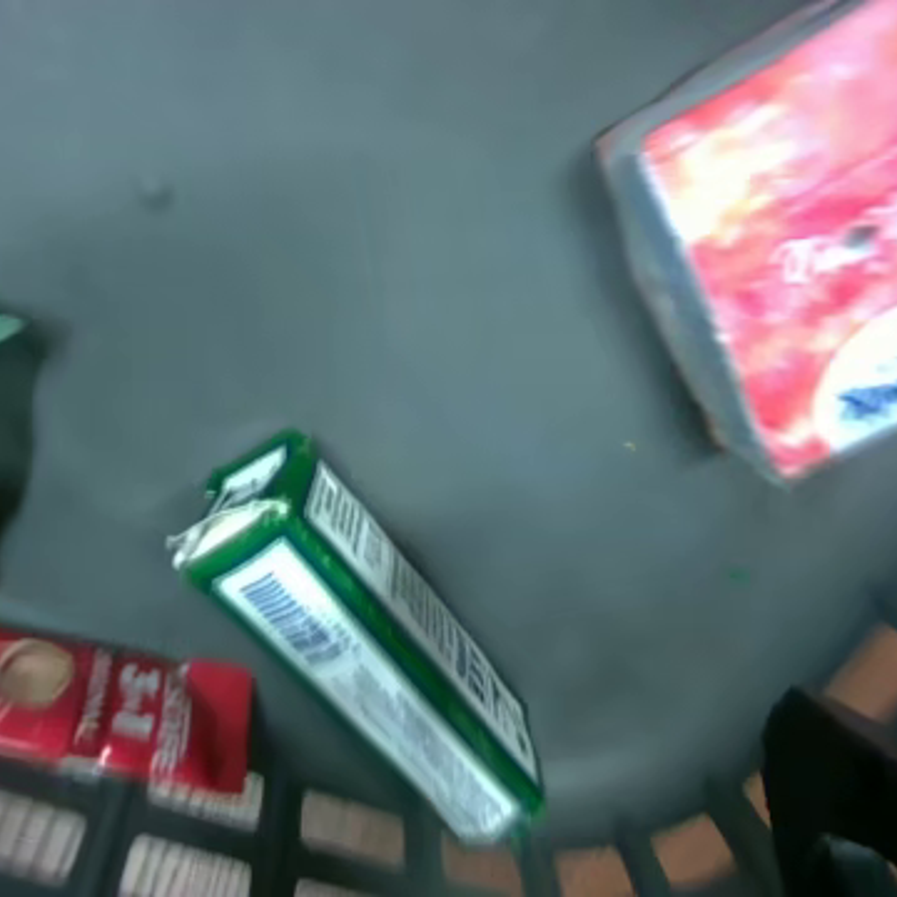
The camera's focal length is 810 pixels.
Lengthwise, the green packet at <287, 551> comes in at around 0.10 m.
